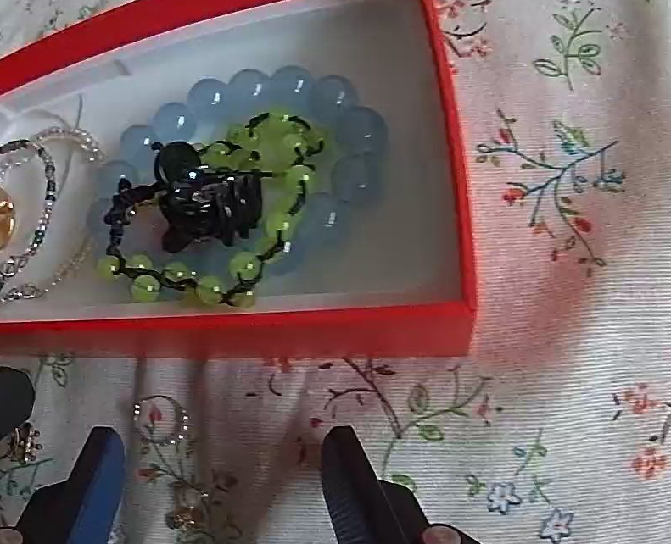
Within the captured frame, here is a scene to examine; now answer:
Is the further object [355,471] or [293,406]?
[293,406]

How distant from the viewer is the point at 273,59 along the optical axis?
0.422 feet

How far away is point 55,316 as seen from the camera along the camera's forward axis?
0.399ft

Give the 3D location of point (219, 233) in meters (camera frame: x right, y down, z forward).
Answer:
(-0.025, -0.008, 0.110)

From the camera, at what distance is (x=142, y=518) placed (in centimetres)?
13.4

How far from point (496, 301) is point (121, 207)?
4.02 inches

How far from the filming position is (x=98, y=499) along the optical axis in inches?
3.37

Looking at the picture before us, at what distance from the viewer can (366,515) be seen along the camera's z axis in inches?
3.32

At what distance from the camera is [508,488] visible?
0.124 metres

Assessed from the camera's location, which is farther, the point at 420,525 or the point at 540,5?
the point at 540,5

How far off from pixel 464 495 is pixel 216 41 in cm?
13.9

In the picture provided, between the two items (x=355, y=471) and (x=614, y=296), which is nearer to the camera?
(x=355, y=471)

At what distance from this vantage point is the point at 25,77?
14.7 cm

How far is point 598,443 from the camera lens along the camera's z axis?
0.405 feet

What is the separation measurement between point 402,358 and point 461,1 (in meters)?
0.131

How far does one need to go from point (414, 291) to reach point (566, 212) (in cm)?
7.2

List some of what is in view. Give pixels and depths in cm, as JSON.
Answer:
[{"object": "gold earring", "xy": [190, 511], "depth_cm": 13.4}]

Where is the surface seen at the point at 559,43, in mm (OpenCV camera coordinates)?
(83, -80, 161)
